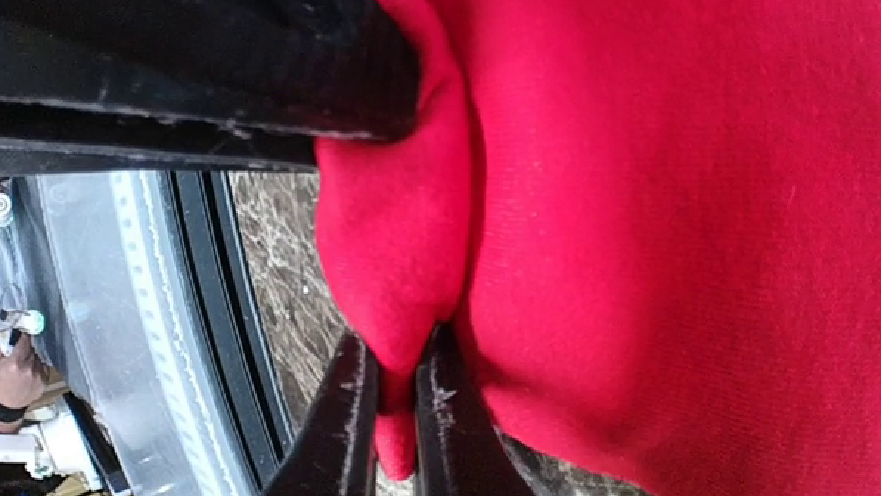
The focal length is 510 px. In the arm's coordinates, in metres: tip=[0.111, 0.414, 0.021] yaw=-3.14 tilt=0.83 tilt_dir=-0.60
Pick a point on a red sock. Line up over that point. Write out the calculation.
Red sock: pixel (630, 195)
Going straight down, the gripper lands at: (400, 354)
Error right in the image ≈ 0.032 m
Error up in the image ≈ 0.031 m
Image right, in the arm's axes = (cos(yaw), sin(yaw)) = (cos(-3.14), sin(-3.14)) = (-1.000, -0.002)
Image up, in the arm's axes = (-sin(yaw), cos(yaw)) = (0.002, -1.000)
Move = error right × image right + error up × image up = 0.032 × (-1.000, -0.002) + 0.031 × (0.002, -1.000) = (-0.032, -0.031) m
New position = tip + move = (0.111, 0.414) + (-0.032, -0.031) = (0.079, 0.383) m
Length of the move = √((-0.032)² + (-0.031)²) = 0.045 m
Lined up before the move (within 0.02 m)? 0.045 ≥ 0.02, so no
